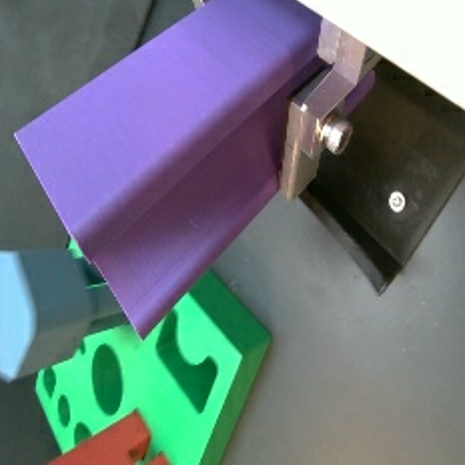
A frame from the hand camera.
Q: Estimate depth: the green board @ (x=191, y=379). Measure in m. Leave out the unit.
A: 0.272
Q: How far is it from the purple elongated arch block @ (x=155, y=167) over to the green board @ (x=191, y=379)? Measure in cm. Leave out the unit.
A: 22.0
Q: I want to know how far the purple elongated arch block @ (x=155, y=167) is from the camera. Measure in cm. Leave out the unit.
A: 8.8
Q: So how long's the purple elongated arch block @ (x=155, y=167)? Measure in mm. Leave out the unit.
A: 97
